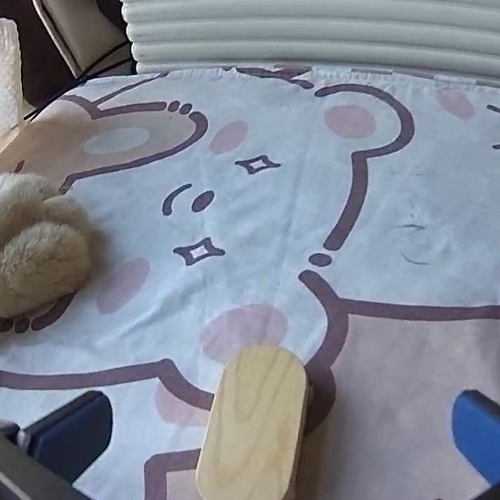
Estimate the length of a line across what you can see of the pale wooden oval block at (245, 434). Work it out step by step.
Real size ≈ 4.6 cm
Endpoints: (206, 428), (302, 443)
Apparent size = √((302 − 206)² + (443 − 428)²) = 97 px
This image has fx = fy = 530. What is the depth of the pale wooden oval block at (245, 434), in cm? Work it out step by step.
Depth = focal length × real size / apparent size = 530 × 4.6 / 97 = 25.1 cm
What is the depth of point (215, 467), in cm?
22.8
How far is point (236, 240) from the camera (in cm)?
36.0
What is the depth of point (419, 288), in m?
0.318
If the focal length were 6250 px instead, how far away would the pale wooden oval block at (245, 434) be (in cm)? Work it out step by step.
Depth = focal length × real size / apparent size = 6250 × 4.6 / 97 = 296.4 cm
